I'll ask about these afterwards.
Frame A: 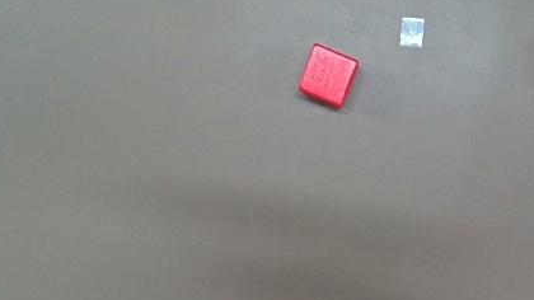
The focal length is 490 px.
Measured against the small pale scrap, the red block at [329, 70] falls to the left in the image.
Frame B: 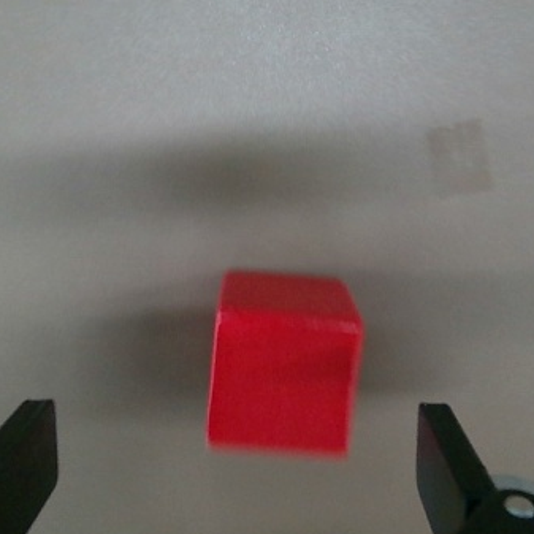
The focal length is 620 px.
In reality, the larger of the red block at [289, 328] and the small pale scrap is the red block.
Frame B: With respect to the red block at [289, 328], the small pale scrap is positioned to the right in the frame.
